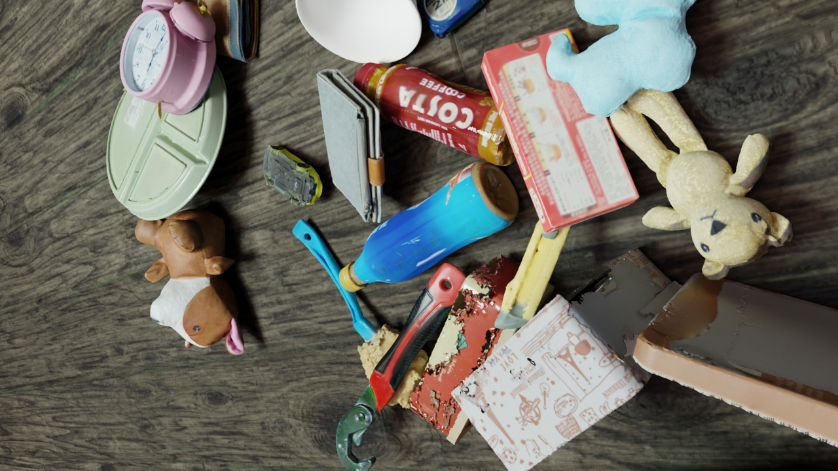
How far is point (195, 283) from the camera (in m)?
0.738
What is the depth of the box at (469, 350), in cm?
57.0
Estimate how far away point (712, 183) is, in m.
0.408
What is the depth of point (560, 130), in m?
0.467
